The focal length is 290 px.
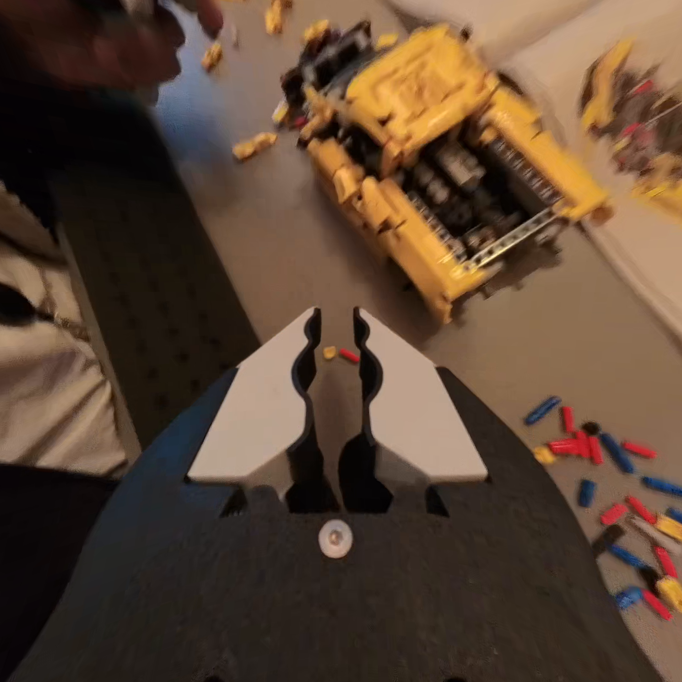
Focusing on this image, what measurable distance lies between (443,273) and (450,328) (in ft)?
0.177

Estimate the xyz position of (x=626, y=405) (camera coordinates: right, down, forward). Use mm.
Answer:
(179, 41, 179)

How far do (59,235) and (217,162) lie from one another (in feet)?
0.521

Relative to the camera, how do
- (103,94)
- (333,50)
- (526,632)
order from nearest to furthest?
(526,632) → (333,50) → (103,94)

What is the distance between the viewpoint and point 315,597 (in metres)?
0.043

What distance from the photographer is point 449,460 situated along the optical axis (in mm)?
66

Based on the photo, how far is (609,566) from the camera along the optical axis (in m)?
0.166

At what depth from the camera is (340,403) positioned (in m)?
0.205

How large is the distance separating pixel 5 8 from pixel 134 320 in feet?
0.655

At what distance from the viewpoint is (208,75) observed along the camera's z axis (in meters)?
0.273

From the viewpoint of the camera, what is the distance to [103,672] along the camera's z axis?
0.037 metres

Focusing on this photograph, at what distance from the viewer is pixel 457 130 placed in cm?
17.8

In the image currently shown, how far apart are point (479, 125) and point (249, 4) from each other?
28.3 centimetres

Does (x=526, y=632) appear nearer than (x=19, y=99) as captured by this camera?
Yes

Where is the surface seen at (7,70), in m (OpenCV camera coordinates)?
(-0.238, -0.193, 0.204)

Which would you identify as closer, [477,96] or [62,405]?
[477,96]

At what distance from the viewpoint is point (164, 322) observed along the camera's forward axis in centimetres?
20.8

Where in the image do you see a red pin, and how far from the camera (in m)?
[348, 355], 0.205 m
